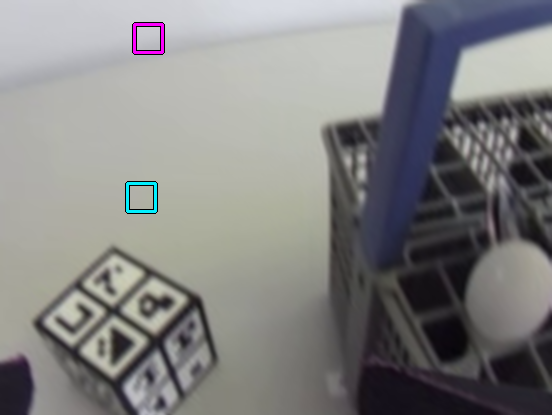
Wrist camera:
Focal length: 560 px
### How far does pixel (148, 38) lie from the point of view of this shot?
0.536 meters

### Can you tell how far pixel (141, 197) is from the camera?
0.390 meters

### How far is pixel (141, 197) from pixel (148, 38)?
0.223 meters

